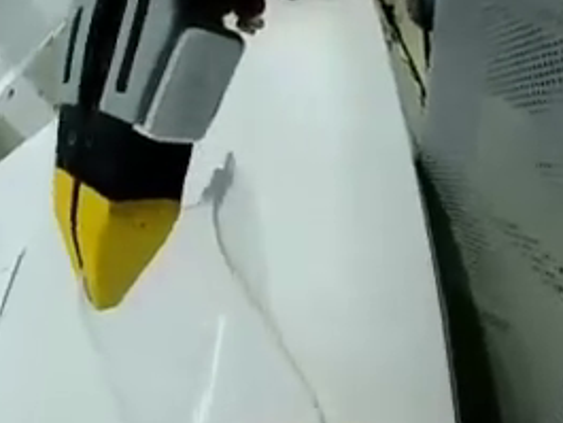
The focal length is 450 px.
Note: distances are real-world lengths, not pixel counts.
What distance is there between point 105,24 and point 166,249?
0.307 meters

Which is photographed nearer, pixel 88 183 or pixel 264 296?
pixel 88 183

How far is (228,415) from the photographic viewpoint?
0.904 feet

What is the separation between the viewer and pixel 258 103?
50.1 cm

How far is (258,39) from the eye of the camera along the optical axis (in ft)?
2.054

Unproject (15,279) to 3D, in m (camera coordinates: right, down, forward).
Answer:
(-0.395, 0.096, 0.578)

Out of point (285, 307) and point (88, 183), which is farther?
point (285, 307)

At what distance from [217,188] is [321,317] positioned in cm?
19.6

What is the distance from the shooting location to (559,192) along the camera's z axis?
0.552 ft

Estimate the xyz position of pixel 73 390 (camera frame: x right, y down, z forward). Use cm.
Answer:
(-20.0, 16.5, 36.9)

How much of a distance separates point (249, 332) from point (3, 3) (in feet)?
14.433

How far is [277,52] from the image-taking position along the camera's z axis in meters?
0.561

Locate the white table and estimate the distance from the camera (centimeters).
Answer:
(330, 115), 41.6 centimeters

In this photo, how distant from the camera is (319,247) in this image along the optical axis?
0.325 meters

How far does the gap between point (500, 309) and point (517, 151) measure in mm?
87

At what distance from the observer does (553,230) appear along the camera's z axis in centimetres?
17.5

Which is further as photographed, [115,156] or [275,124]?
[275,124]

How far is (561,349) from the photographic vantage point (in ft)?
0.545
